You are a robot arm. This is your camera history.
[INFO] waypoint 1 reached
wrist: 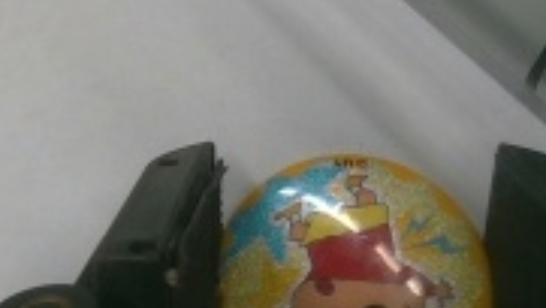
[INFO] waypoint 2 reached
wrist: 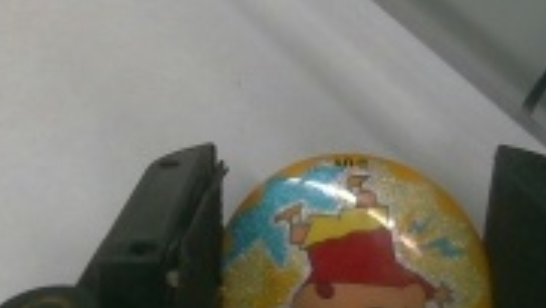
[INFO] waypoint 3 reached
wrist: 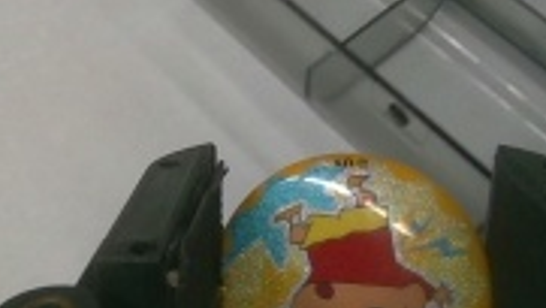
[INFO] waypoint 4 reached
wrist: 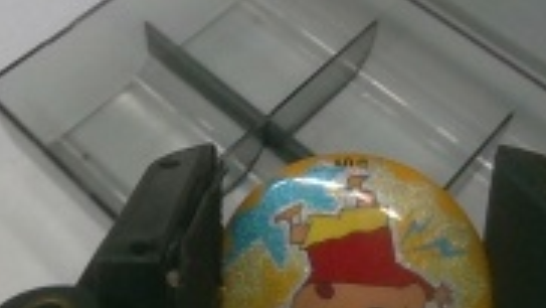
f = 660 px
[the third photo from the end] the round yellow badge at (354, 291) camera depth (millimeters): 85
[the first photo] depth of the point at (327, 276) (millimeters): 86
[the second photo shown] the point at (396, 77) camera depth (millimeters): 138
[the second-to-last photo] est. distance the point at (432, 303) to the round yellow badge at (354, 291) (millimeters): 10
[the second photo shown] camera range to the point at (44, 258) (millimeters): 120
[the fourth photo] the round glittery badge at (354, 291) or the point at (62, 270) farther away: point at (62, 270)
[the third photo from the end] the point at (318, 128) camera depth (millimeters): 132
